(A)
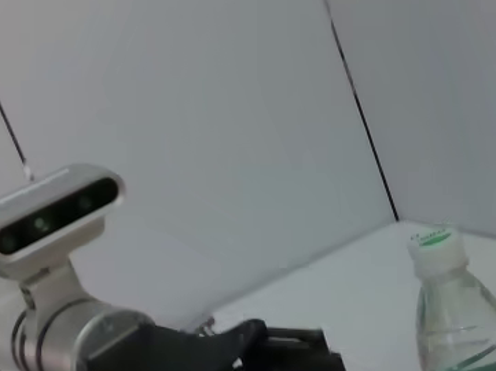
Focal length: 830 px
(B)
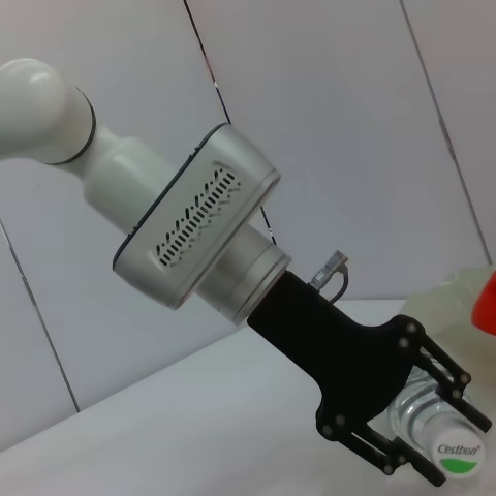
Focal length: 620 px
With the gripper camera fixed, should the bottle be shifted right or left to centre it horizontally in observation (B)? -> left
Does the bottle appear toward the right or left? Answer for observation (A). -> right
